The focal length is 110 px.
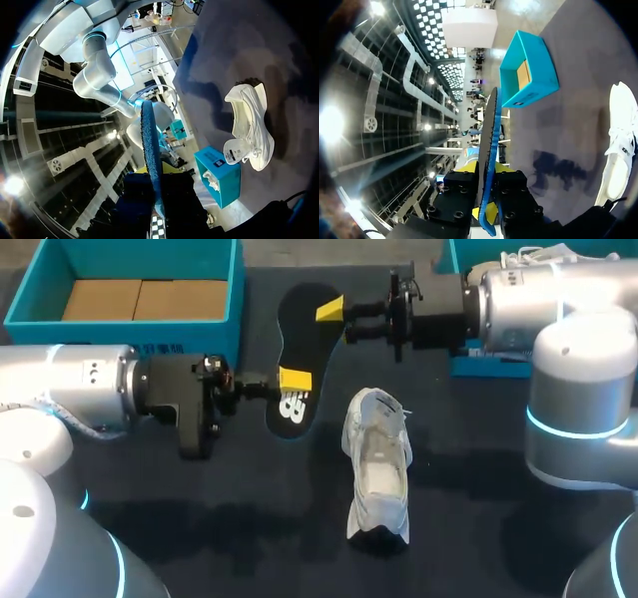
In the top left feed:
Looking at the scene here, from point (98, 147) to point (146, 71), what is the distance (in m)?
4.442

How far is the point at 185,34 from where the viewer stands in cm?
132.9

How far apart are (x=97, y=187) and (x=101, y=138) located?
9.469 feet

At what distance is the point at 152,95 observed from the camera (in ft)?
14.360

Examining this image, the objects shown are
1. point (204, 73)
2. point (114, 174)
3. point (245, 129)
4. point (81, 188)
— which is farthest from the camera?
point (114, 174)

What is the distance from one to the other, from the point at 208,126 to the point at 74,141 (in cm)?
490.3

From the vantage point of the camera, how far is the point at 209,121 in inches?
22.97

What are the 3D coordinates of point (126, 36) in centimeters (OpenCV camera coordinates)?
(-95.9, -257.4, 229.1)

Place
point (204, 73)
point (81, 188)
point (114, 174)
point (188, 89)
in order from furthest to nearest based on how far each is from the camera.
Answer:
point (114, 174) > point (81, 188) > point (188, 89) > point (204, 73)

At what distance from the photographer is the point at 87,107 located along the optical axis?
17.409 ft

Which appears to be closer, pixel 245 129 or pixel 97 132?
pixel 245 129

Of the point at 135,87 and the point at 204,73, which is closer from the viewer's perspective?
the point at 204,73

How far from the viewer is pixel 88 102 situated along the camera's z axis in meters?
5.519

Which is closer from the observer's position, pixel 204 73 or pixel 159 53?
pixel 204 73

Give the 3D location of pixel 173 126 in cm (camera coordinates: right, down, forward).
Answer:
(21.8, 6.4, 157.6)

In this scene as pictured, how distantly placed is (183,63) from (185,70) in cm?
5.2

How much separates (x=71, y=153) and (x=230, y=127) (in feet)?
15.321

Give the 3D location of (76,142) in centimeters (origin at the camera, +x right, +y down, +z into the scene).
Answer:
(-359.4, 90.5, 352.0)

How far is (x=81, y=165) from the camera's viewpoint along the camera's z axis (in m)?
3.220

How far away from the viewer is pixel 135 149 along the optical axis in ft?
26.551

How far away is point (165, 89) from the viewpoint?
4081 mm

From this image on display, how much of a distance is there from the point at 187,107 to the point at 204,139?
314 mm

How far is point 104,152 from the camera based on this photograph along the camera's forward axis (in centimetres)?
517.4
